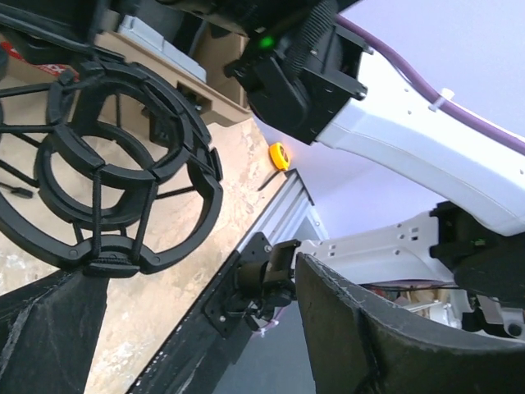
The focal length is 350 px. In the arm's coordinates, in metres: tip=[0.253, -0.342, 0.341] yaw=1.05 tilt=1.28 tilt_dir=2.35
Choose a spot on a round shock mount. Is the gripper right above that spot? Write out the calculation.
Round shock mount: at (111, 254)
Where the gripper would land: (6, 295)
Offset right in the picture ≈ -0.045 m (measured in the arm's xy plane; from this camera angle, the point appears right of the landing spot)
Offset up in the picture ≈ -0.005 m (measured in the arm's xy plane; from this camera angle, the point appears above the landing spot)
Picture right, in the arm's axes = (cos(yaw), sin(yaw)) = (cos(1.05), sin(1.05)) = (0.498, 0.867)
Picture up, in the arm's axes = (-sin(yaw), cos(yaw)) = (-0.867, 0.498)
Move = offset right × picture right + offset up × picture up = -0.045 × (0.498, 0.867) + (-0.005) × (-0.867, 0.498) = (-0.018, -0.042) m
Goal = tip + move = (0.253, -0.342) + (-0.018, -0.042) = (0.235, -0.384) m
Length of the move = √((-0.018)² + (-0.042)²) = 0.046 m
Lined up (within 0.02 m)? 0.046 ≥ 0.02, so no
